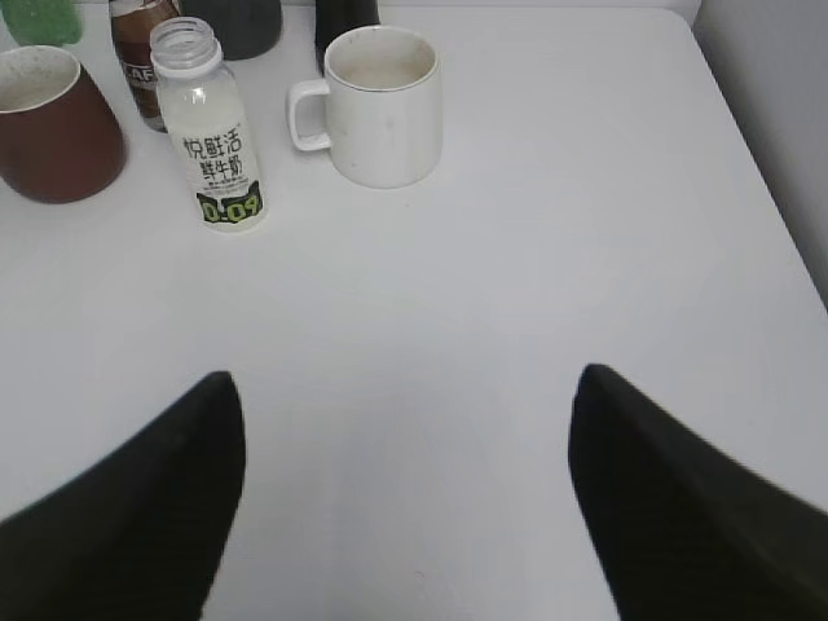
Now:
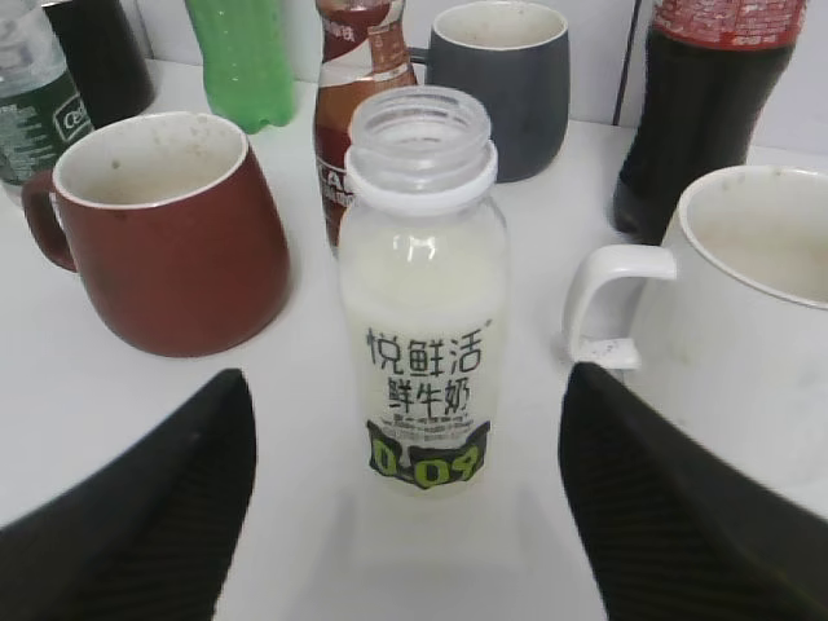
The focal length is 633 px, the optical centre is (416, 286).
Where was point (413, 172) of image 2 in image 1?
[184, 59]
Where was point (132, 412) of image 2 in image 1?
[56, 233]
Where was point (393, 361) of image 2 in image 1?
[200, 152]
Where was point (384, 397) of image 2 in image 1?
[201, 174]
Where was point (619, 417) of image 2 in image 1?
on the gripper
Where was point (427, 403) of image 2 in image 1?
[222, 171]
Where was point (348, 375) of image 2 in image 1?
[180, 187]
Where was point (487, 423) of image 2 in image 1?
[256, 181]
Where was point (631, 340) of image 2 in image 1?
[326, 133]
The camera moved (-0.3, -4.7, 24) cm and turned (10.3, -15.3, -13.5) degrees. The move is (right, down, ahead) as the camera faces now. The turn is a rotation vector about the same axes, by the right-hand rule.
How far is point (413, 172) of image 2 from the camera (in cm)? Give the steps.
In image 1: (184, 59)
Lens distortion: small
Without the rotation = (184, 59) rotated by (-10.3, 15.3, 13.5) degrees = (408, 164)
Shift in y = 164 − 172 = -8 px, too small to triangulate
Depth ≈ 14.8 cm
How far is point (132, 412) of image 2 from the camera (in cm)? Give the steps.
In image 1: (56, 233)
Lens distortion: small
Without the rotation = (56, 233) rotated by (-10.3, 15.3, 13.5) degrees = (262, 291)
Shift in x = 262 − 132 = 130 px
Pixels from centre = 262 − 416 = -154 px
Depth = (focal length × move right − pixels from centre × move ahead) / shift = (633 × (-0.3) − (-154) × 24) / 130 = (-189.9 − (-3696)) / 130 = 3506.1 / 130 = 27.0 cm
